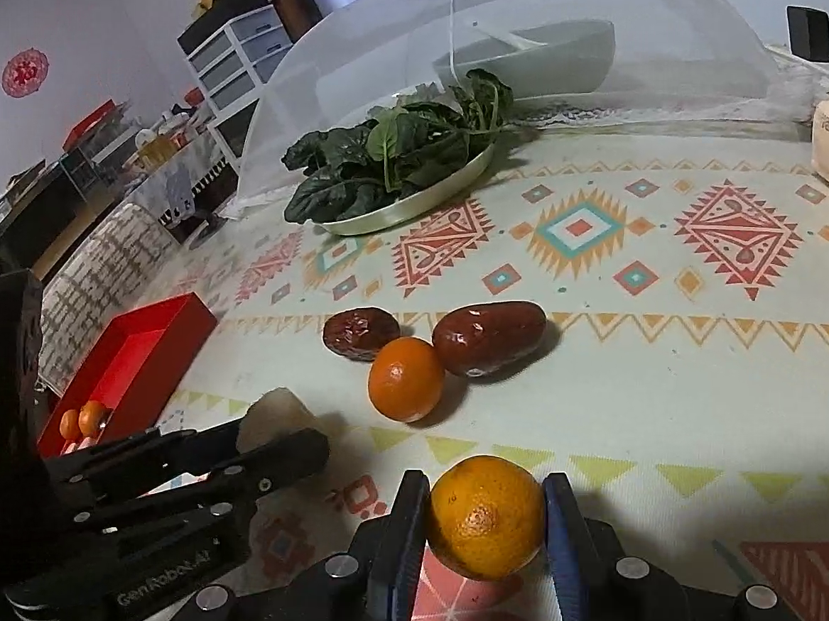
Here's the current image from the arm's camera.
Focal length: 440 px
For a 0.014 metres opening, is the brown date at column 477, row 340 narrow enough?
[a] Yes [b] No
b

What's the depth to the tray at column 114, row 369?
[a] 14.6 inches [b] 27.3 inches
a

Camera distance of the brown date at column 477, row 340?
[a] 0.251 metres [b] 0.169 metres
b

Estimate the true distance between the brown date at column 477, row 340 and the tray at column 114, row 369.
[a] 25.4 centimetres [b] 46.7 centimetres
b

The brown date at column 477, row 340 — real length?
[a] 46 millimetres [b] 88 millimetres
a

